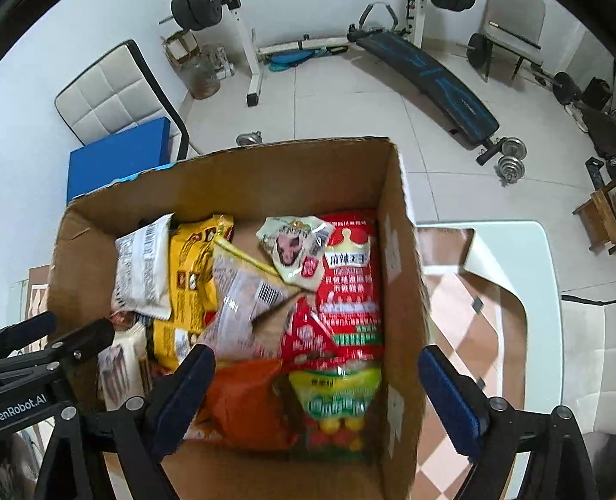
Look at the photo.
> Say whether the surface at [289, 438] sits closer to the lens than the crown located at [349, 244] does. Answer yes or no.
Yes.
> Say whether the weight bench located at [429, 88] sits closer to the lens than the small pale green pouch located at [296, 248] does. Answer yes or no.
No.
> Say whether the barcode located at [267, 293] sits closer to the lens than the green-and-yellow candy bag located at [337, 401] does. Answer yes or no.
No.
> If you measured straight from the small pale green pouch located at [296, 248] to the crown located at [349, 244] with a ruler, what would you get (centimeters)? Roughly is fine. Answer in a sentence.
The Euclidean distance from the small pale green pouch located at [296, 248] to the crown located at [349, 244] measures 5cm.
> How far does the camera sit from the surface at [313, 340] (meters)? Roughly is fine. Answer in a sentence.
Relative to the camera, the surface at [313, 340] sits at a depth of 0.23m.
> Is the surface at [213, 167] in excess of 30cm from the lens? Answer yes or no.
No.
